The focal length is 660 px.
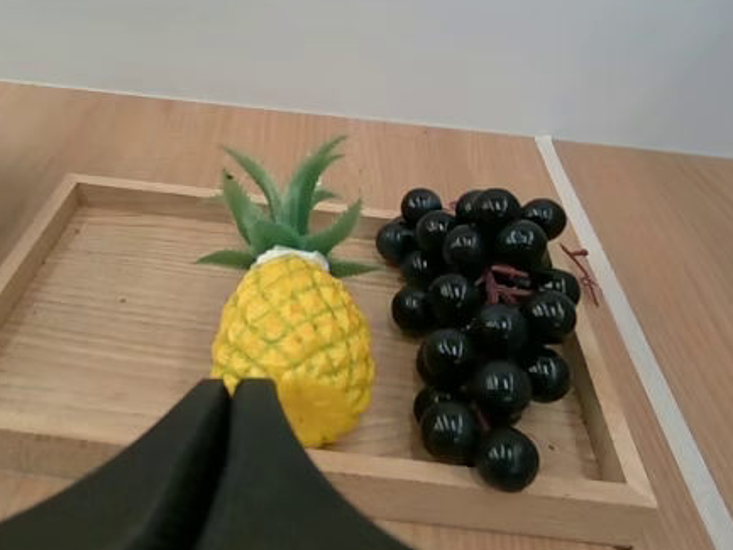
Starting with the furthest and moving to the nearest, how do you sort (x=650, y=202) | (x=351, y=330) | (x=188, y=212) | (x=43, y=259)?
1. (x=650, y=202)
2. (x=188, y=212)
3. (x=43, y=259)
4. (x=351, y=330)

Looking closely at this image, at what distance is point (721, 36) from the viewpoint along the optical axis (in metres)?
0.44

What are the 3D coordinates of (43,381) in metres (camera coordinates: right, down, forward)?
(-0.127, 0.042, 0.252)

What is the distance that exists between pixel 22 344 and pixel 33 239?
0.06 m

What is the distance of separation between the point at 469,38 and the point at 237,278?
242 mm

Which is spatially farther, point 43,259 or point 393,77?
point 393,77

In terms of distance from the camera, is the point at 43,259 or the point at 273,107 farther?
the point at 273,107

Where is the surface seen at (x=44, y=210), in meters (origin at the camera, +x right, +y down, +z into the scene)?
(-0.158, -0.031, 0.309)

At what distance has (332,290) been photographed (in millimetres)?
235

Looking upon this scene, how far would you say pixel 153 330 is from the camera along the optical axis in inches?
11.03

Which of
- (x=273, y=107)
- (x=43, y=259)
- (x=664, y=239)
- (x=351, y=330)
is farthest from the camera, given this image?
(x=273, y=107)

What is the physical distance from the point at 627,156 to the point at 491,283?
250 mm

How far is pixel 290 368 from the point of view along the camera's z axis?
0.21 m

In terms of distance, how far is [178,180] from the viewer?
0.39 m

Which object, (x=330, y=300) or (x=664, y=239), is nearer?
(x=330, y=300)

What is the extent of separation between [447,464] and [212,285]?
0.454 feet

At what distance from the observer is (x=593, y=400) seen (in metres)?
0.27

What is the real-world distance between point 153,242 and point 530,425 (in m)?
0.20

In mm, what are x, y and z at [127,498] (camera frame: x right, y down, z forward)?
(-25, 24, 69)

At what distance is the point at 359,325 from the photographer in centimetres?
23.4

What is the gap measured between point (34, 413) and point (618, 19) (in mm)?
410

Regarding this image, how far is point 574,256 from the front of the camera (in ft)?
1.18

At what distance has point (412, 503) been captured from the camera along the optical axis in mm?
234
